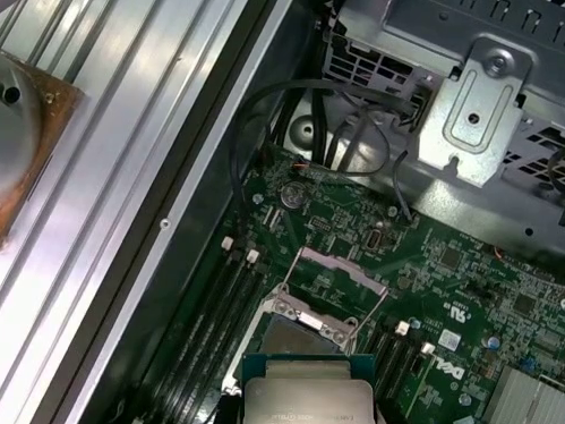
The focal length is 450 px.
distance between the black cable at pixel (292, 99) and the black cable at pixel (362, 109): 5.7 cm
